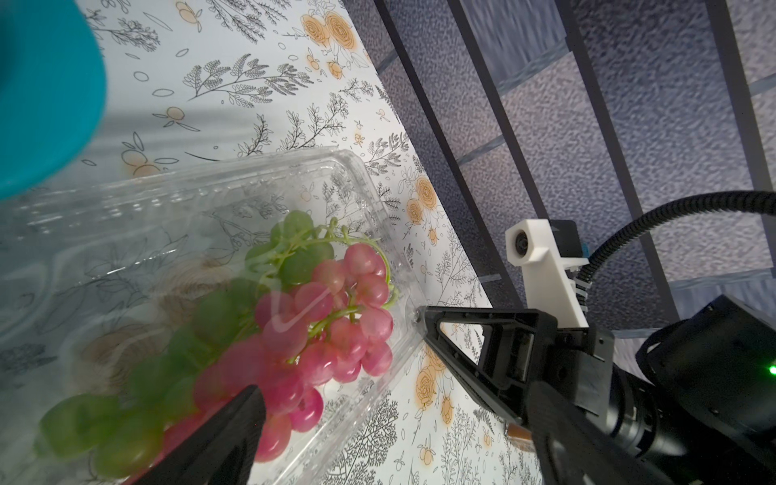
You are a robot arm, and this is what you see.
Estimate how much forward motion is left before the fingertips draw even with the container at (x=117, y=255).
roughly 0.052m
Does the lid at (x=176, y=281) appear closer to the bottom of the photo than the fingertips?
no
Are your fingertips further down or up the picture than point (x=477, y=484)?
up
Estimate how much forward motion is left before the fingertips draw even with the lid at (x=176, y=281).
roughly 0.058m
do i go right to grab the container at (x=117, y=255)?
no
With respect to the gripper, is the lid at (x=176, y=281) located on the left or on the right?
left
